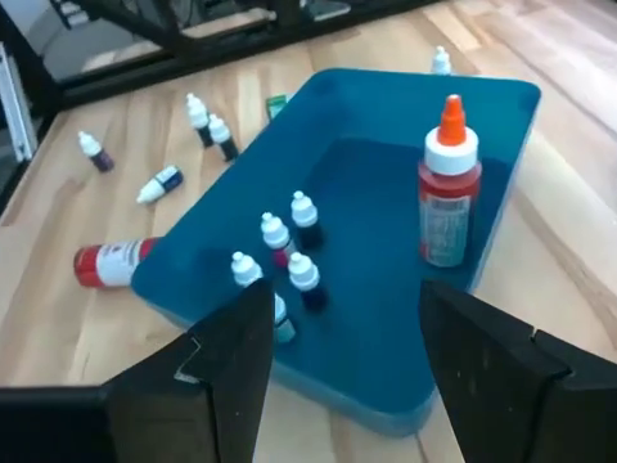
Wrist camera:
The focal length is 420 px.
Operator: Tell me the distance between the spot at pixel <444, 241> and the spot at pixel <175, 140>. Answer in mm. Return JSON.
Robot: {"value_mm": 341}
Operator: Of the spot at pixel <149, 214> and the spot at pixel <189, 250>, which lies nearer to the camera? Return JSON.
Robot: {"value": "spot at pixel <189, 250>"}
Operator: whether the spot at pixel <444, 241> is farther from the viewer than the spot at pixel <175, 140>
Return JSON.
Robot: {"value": false}
